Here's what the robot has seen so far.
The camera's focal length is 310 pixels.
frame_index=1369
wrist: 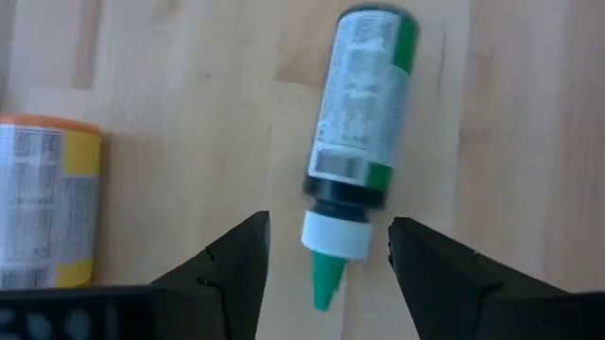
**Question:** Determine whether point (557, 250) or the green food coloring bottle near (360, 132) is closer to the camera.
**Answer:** Closer: the green food coloring bottle near (360, 132)

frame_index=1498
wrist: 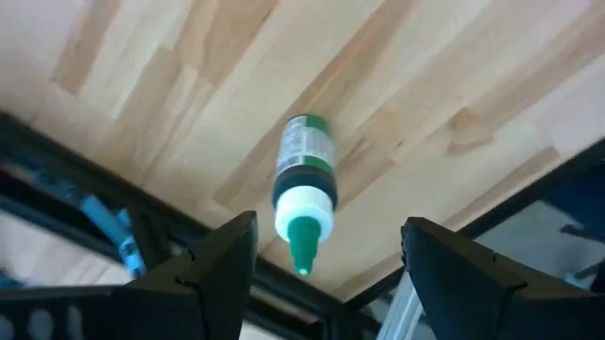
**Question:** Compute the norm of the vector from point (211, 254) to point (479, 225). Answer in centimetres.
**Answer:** Roughly 27.3 centimeters.

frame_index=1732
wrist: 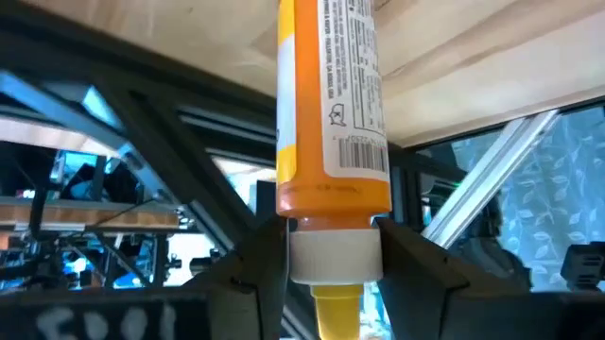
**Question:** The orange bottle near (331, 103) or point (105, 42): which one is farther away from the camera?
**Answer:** Point (105, 42), it's more distant.

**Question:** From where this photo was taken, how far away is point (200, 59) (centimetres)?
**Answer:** 14.1 centimeters or so.

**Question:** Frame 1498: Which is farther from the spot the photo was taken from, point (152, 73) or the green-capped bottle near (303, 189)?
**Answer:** Point (152, 73) is the farther one.

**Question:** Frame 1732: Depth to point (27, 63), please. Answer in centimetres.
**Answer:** 10.5 centimeters or so.

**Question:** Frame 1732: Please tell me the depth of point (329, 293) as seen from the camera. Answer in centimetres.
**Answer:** I'd estimate 8.7 centimeters.

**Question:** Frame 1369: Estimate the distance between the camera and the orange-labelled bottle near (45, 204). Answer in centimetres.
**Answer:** Its depth is about 12.3 centimeters.

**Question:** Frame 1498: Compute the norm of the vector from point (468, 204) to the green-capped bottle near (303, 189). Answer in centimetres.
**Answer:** My estimate is 18.9 centimeters.

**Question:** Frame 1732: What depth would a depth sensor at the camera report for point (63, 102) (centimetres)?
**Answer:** Looks like 11.1 centimeters.

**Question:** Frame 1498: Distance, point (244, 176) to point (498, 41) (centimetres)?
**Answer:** Estimated: 20.3 centimeters.

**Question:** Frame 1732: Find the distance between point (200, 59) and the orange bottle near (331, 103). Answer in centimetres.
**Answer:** I get 8.3 centimeters.

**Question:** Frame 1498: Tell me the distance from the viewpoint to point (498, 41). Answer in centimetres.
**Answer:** Depth: 19.9 centimeters.

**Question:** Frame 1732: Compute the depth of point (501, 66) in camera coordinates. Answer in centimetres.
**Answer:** It's 16.5 centimeters away.

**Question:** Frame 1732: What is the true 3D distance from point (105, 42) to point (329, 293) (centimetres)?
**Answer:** Just about 12.5 centimeters.

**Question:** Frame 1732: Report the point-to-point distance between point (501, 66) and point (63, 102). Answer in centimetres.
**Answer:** Just about 20.6 centimeters.

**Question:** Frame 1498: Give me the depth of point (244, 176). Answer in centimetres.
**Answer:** I'd estimate 24.5 centimeters.

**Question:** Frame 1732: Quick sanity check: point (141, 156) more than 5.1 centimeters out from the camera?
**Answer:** yes

